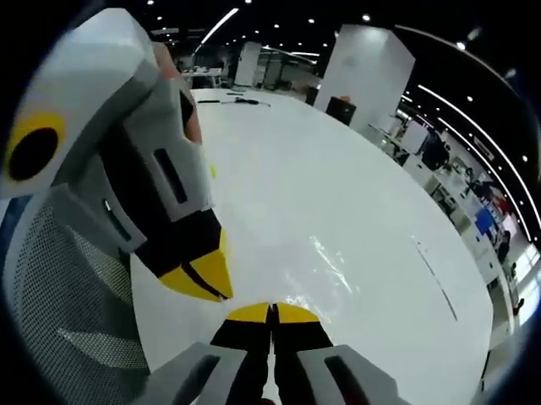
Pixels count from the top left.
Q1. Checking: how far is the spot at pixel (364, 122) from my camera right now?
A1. approximately 200.9 cm

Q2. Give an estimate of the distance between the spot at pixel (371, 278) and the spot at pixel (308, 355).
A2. approximately 26.8 cm

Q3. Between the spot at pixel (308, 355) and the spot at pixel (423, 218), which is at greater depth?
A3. the spot at pixel (423, 218)

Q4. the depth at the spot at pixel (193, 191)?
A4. approximately 7.4 cm

